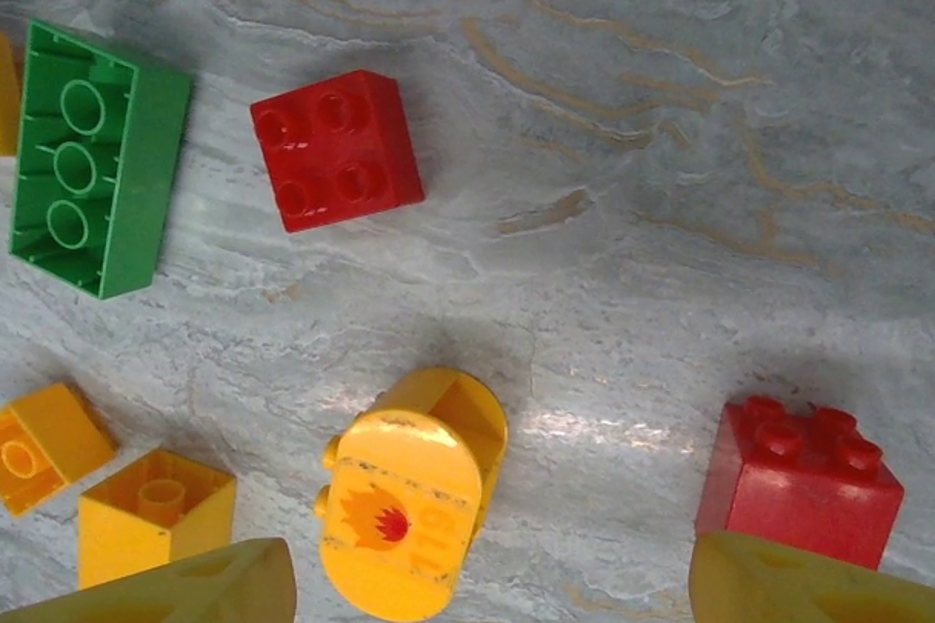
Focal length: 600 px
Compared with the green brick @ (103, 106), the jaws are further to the right in the image.
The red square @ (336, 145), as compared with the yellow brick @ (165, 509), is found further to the right in the image.
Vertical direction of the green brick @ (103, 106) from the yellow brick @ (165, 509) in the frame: up
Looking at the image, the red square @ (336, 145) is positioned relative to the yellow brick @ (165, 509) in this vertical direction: up.
